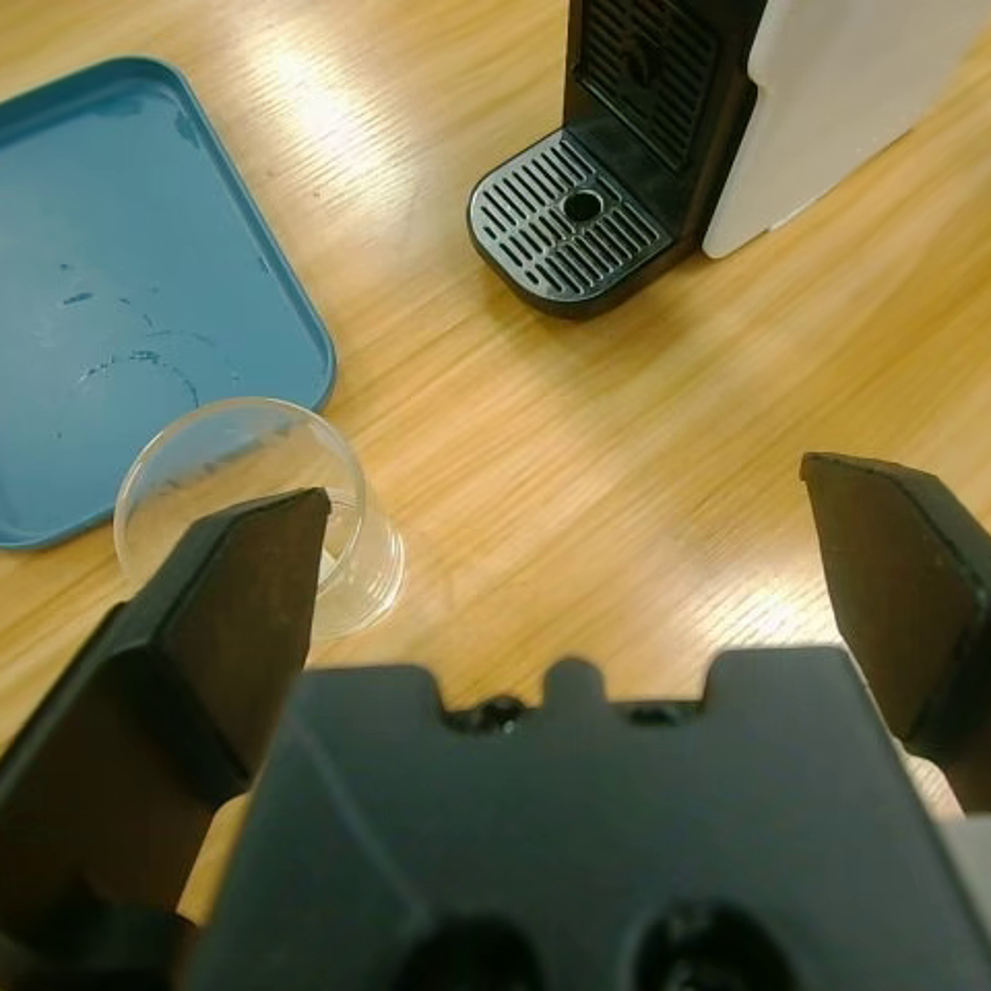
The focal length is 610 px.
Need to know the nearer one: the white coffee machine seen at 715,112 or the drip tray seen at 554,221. the white coffee machine
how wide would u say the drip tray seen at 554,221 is about 3.3in
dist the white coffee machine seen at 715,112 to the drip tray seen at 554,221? about 3.3in
